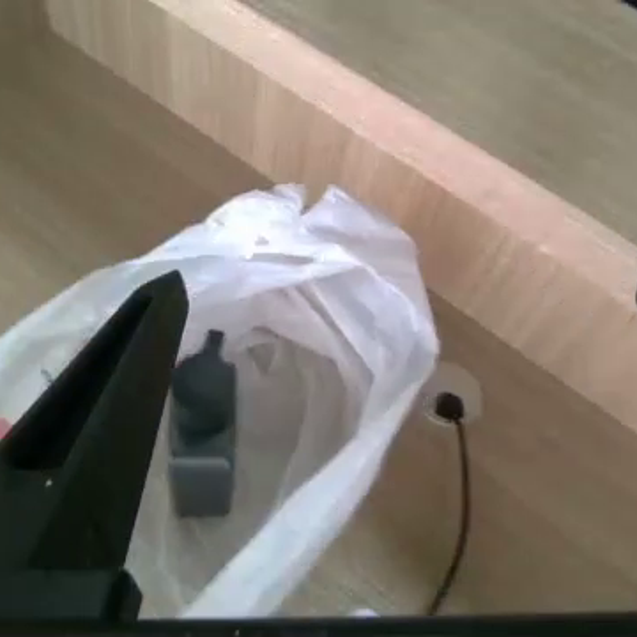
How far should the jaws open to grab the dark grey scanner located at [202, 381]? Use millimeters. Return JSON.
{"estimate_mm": 33}
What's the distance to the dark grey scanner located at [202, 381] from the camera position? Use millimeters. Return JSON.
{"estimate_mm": 294}
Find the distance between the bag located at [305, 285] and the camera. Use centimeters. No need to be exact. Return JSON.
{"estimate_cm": 37}
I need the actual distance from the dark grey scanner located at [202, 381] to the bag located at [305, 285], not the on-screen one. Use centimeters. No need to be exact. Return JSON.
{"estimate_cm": 10}
